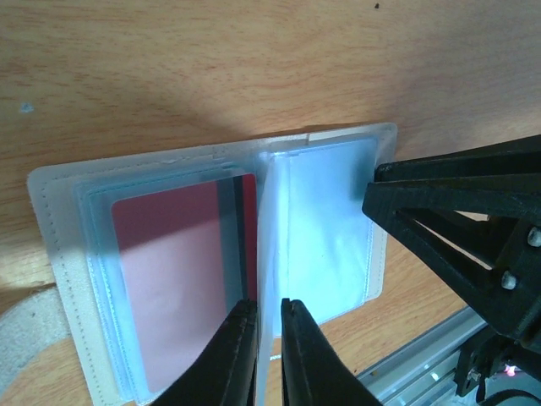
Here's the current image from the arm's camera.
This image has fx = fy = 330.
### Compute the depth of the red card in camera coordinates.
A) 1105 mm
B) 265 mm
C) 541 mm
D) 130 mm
D

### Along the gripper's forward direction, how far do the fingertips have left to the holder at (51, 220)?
19 mm

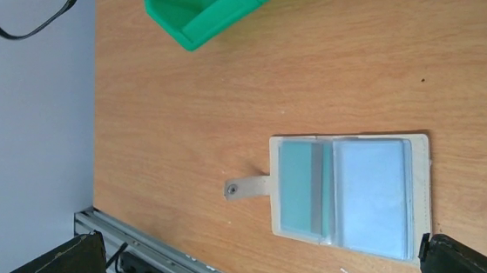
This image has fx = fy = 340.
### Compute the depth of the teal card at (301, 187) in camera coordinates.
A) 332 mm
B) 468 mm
A

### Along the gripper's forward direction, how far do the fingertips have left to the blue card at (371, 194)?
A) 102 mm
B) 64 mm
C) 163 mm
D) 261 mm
C

